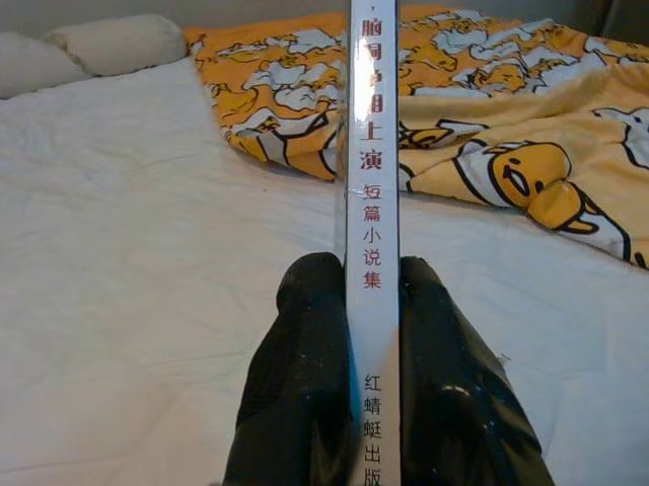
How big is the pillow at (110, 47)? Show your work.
Physical size ≈ 26.7 cm
Endpoints: (68, 54), (183, 35)
Apparent size = √((183 − 68)² + (54 − 35)²) = 117 px
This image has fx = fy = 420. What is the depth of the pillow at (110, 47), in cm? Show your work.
Depth = focal length × physical size ÷ apparent size = 420 × 26.7 ÷ 117 = 95.8 cm
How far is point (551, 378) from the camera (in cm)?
31.8
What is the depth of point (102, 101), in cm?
84.3
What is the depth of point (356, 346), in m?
0.07
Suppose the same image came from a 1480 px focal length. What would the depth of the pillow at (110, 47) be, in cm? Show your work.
Depth = focal length × physical size ÷ apparent size = 1480 × 26.7 ÷ 117 = 337.7 cm
